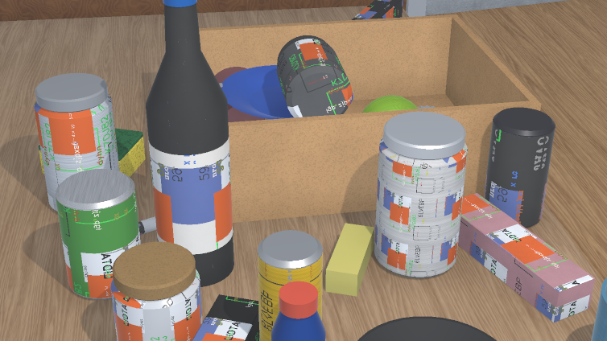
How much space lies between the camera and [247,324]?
794 mm

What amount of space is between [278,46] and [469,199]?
38.3 centimetres

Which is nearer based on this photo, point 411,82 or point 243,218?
point 243,218

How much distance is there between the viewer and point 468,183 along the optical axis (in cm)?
104.0

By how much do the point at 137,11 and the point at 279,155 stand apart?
727 millimetres

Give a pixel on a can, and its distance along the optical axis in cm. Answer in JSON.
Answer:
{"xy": [519, 163], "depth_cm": 95.7}

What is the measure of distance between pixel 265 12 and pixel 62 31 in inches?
13.93

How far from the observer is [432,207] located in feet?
2.86

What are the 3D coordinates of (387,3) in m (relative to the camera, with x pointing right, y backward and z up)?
(0.130, -1.390, 0.257)

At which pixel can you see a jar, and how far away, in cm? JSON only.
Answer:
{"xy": [419, 194], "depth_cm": 86.6}

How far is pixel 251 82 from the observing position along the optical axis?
45.45 inches

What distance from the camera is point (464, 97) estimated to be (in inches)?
48.32

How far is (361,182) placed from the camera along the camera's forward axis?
1.01 meters

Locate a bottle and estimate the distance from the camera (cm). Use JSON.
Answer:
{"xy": [298, 328], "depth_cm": 68.8}

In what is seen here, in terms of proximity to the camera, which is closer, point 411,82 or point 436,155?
point 436,155

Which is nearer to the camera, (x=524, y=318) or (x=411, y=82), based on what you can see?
(x=524, y=318)

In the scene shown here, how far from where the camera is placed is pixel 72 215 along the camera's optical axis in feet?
2.76

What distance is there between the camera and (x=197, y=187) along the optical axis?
2.794ft

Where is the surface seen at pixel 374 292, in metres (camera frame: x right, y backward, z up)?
(0.071, -0.900, -0.121)

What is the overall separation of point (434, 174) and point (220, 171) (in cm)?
20.2
